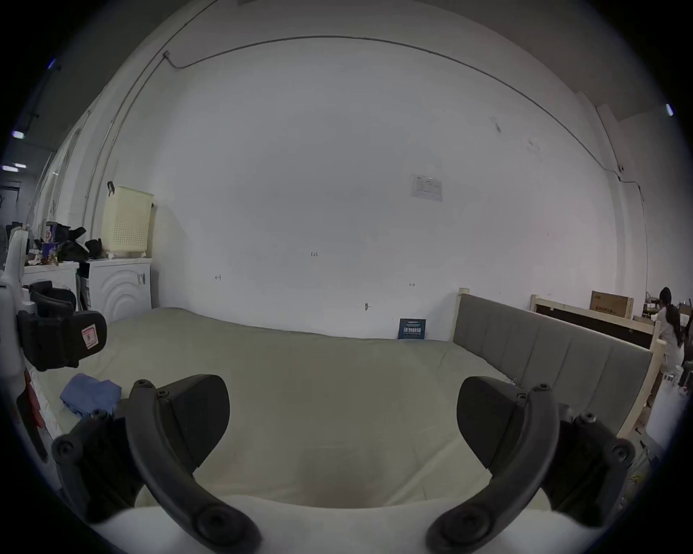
- What's the distance from my viewpoint to pixel [264, 370] (cm)? Tell me briefly.
- Close to 67 cm.
- From this vantage point, how far off is pixel [523, 227] (cm)? Answer in a sentence.
- It's roughly 120 cm from the lens.
- Between pixel [349, 273] and pixel [230, 369], which is at greater depth? Answer in a sentence.
- Pixel [349, 273], it's more distant.
- the depth at pixel [361, 302] (cm)? Answer in a sentence.
- The camera is 121 cm from pixel [361, 302].
- Camera-to-pixel [170, 288] range (cm)? Tell me briefly.
- Roughly 117 cm.
